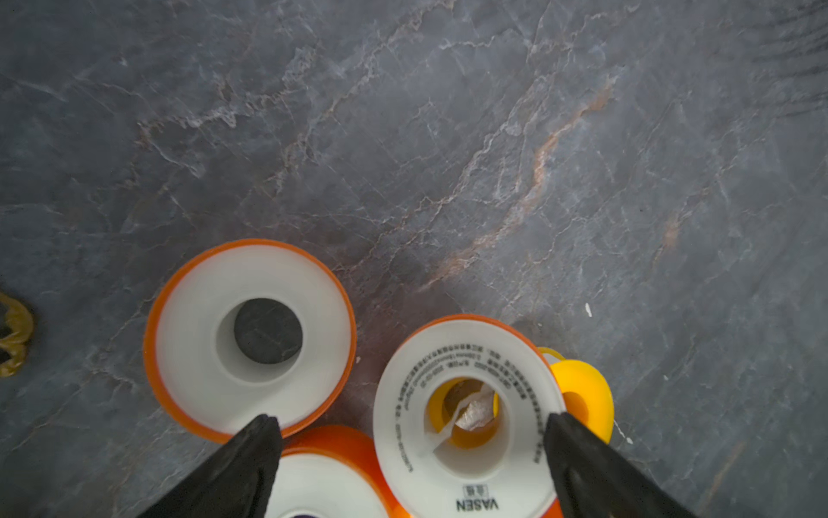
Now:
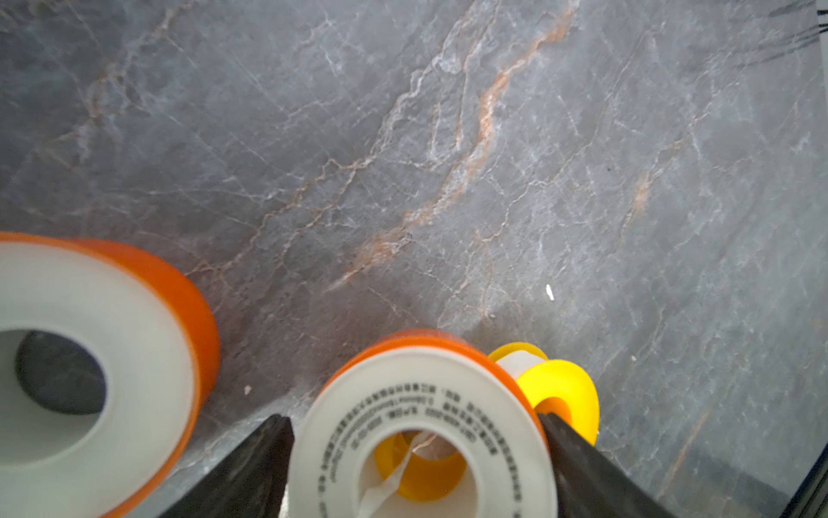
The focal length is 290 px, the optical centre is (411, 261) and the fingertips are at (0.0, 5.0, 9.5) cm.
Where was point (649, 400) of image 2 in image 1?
[682, 420]
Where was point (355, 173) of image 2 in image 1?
[441, 207]
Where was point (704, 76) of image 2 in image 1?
[730, 133]
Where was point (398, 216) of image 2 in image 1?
[469, 240]
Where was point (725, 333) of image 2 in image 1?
[760, 366]
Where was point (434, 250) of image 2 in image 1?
[496, 267]
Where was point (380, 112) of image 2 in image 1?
[461, 164]
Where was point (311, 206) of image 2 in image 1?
[410, 230]
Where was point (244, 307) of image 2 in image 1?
[361, 298]
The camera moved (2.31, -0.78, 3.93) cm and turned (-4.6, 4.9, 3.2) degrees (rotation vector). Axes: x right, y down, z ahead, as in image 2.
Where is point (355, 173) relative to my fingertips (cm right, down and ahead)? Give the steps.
In image 1: (441, 207)
Lens distortion: small
Corrected for the turn = (441, 207) rotated by (4.6, -4.9, -3.2) degrees = (413, 182)
Disparity in x = 413 - 355 = 58 px
Pixels from centre = 413 - 411 = 2 px
Depth = (focal length × move right - pixels from centre × move ahead) / disparity = (290 × 2.31 - 2 × 3.93) / 58 = (669.9 - 7.86) / 58 = 662.04 / 58 = 11.4 cm
Right of the camera ≈ -2.2 cm
Down from the camera ≈ -3.2 cm
Offset = (right, down, depth) - fingertips = (-2.2, -3.2, 11.4) - (0.0, 5.0, 9.5) = (-2.2, -8.2, 1.9) cm
If I closed now, would that point be between the fingertips? no
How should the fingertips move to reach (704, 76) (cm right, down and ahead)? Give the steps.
In image 1: (730, 133)
Lens distortion: small, but non-square pixels can throw off triangulation
Depth ≈ 18.8 cm
Right of the camera ≈ 19.1 cm
Down from the camera ≈ -11.3 cm
Offset = (right, down, depth) - fingertips = (19.1, -11.3, 18.8) - (0.0, 5.0, 9.5) = (19.1, -16.3, 9.3) cm
If I closed now, would that point be between the fingertips? no
